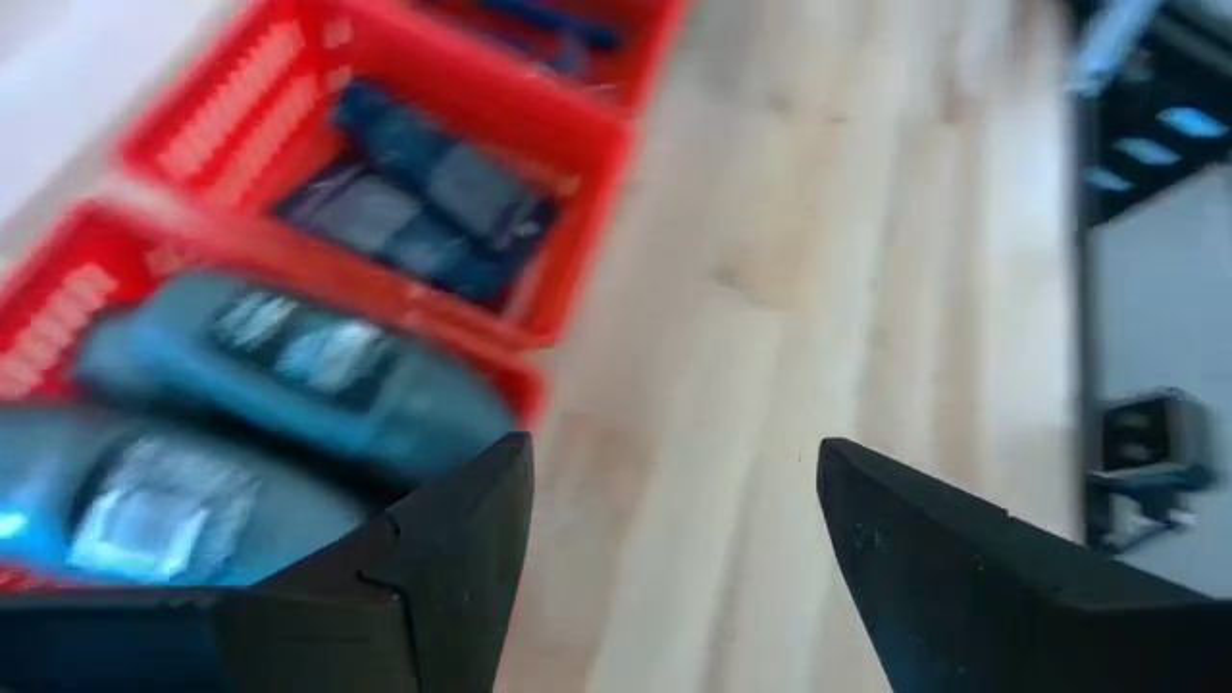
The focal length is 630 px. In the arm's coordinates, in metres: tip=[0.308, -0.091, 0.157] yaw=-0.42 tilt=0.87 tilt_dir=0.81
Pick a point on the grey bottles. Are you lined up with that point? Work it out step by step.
Grey bottles: at (289, 357)
Spot straight below the gripper: (505, 568)
Error right in the picture ~ -0.079 m
Error up in the picture ~ 0.047 m
Picture right, in the arm's axes = (cos(yaw), sin(yaw)) = (cos(-0.42), sin(-0.42)) = (0.913, -0.408)
Picture up, in the arm's axes = (-sin(yaw), cos(yaw)) = (0.408, 0.913)
Move = error right * picture right + error up * picture up = -0.079 * (0.913, -0.408) + 0.047 * (0.408, 0.913) = (-0.053, 0.075) m
Target = tip + move = (0.308, -0.091) + (-0.053, 0.075) = (0.255, -0.016) m
Length of the move = sqrt((-0.053)**2 + 0.075**2) = 0.092 m
Lined up (within 0.02 m)? 0.092 >= 0.02, so no
